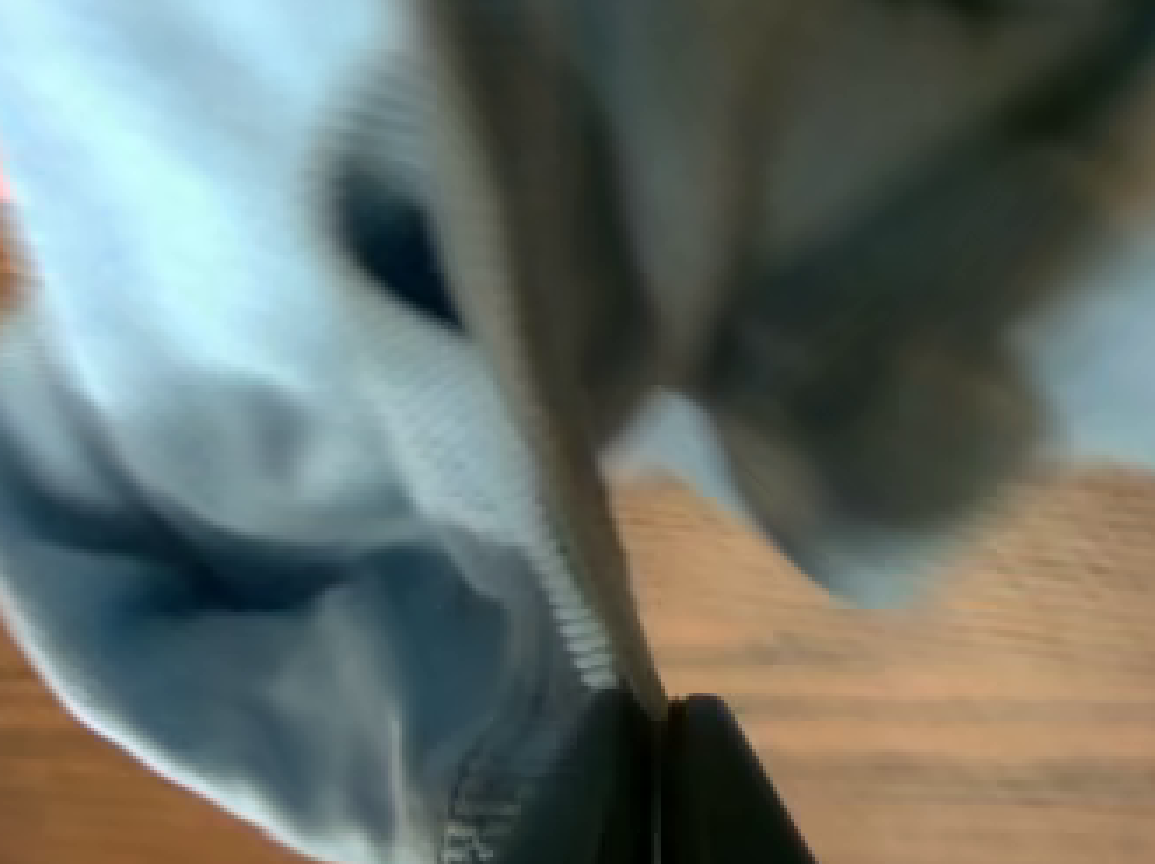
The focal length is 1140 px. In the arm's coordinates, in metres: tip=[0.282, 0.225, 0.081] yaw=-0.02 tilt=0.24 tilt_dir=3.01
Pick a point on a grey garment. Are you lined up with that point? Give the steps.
Grey garment: at (603, 92)
Going straight down, the gripper lands at: (784, 363)
Error right in the image ≈ -0.027 m
Error up in the image ≈ 0.038 m
Image right, in the arm's axes = (cos(yaw), sin(yaw)) = (cos(-0.02), sin(-0.02)) = (1.000, -0.020)
Image up, in the arm's axes = (-sin(yaw), cos(yaw)) = (0.020, 1.000)
Move = error right × image right + error up × image up = -0.027 × (1.000, -0.020) + 0.038 × (0.020, 1.000) = (-0.026, 0.039) m
New position = tip + move = (0.282, 0.225) + (-0.026, 0.039) = (0.256, 0.264) m
Length of the move = √((-0.026)² + 0.039²) = 0.047 m
Lined up (within 0.02 m)? 0.047 ≥ 0.02, so no
